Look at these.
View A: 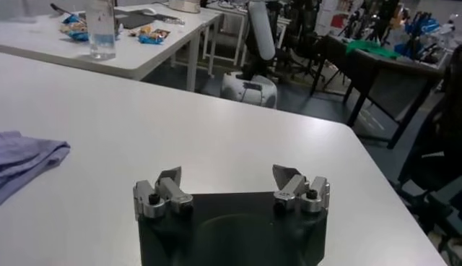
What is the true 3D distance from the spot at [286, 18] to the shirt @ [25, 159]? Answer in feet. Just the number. 13.8
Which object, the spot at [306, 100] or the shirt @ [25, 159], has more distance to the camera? spot at [306, 100]
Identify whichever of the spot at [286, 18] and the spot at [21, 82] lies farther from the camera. spot at [286, 18]
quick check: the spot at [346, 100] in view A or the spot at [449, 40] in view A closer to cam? spot at [346, 100] in view A
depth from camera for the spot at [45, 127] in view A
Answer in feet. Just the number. 1.3
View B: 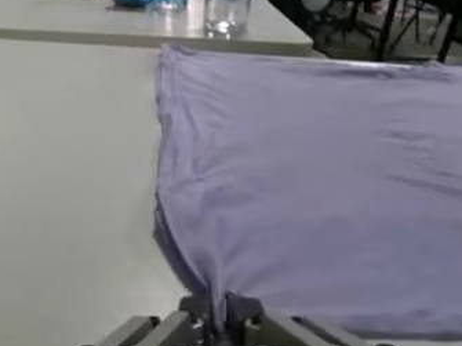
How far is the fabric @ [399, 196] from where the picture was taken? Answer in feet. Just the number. 1.1
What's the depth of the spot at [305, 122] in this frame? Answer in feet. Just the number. 1.4
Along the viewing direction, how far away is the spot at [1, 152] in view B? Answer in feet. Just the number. 1.1
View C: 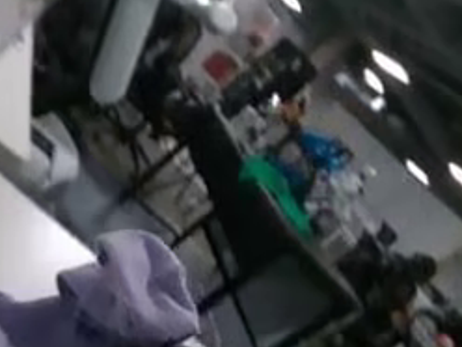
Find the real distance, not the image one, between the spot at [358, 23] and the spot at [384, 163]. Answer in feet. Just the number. 5.3
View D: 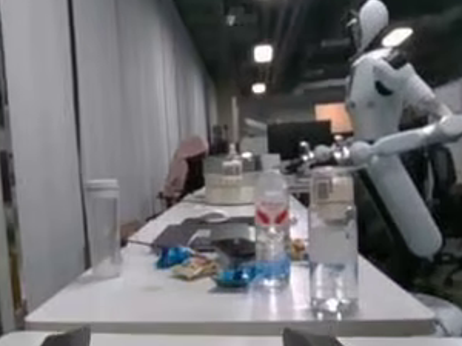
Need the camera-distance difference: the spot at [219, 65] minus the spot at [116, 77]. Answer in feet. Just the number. 10.5
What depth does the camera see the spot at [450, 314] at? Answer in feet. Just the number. 7.6
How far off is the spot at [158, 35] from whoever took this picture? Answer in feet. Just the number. 19.3
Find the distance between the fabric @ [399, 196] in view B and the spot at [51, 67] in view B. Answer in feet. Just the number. 1.2
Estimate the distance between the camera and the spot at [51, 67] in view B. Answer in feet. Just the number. 1.6
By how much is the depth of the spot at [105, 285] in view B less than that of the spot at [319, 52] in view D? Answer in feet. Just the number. 22.0
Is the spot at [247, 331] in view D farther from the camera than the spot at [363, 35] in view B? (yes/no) No
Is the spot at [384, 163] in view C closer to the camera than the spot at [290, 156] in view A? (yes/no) No
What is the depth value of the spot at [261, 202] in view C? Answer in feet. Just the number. 8.5
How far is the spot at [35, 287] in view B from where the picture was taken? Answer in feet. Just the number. 0.7
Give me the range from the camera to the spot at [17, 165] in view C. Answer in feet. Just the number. 2.1
